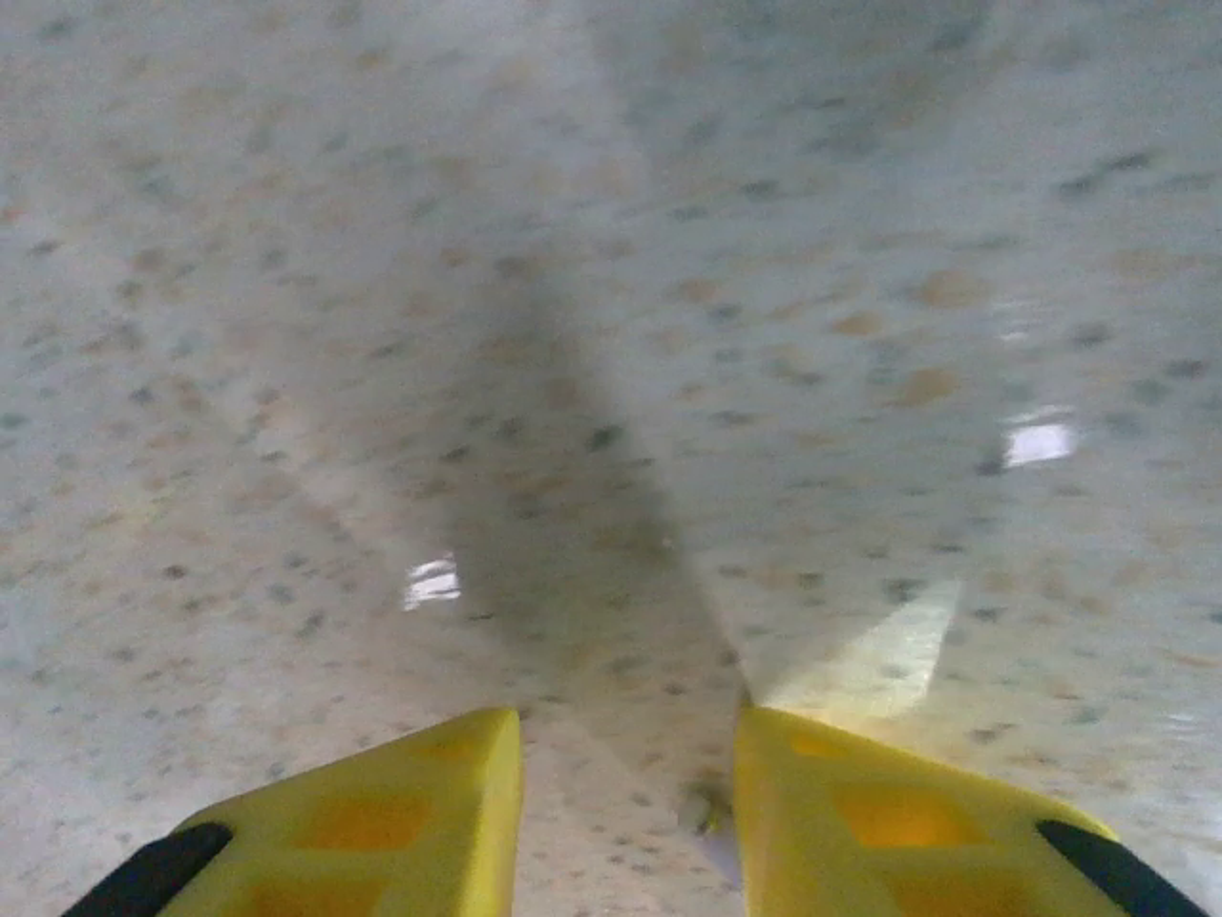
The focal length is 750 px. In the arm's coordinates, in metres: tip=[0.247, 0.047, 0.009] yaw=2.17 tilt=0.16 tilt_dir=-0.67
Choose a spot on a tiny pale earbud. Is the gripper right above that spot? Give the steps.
Tiny pale earbud: pixel (711, 822)
Spot straight below the gripper: (627, 729)
Error right in the picture ≈ 0.012 m
Error up in the picture ≈ -0.016 m
Picture right, in the arm's axes = (cos(yaw), sin(yaw)) = (cos(2.17), sin(2.17)) = (-0.564, 0.826)
Picture up, in the arm's axes = (-sin(yaw), cos(yaw)) = (-0.826, -0.564)
Move = error right × picture right + error up × picture up = 0.012 × (-0.564, 0.826) + (-0.016) × (-0.826, -0.564) = (0.006, 0.019) m
Target = tip + move = (0.247, 0.047) + (0.006, 0.019) = (0.253, 0.066) m
Length of the move = √(0.006² + 0.019²) = 0.01992 m
Lined up (within 0.02 m)? 0.01992 < 0.02, so yes
